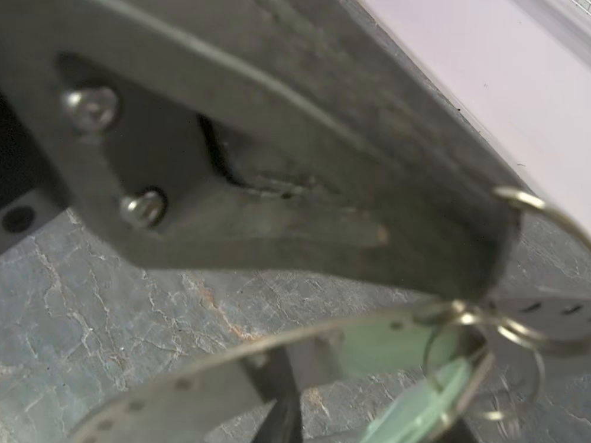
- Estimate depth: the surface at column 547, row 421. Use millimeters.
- 384 mm
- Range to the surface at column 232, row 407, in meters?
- 0.101 m
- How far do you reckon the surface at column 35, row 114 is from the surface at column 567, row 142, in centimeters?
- 61.1 cm
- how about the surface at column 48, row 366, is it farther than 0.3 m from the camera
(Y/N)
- Y
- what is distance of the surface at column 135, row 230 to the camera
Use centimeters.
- 8.5 cm
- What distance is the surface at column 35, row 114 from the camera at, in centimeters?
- 6.8 cm
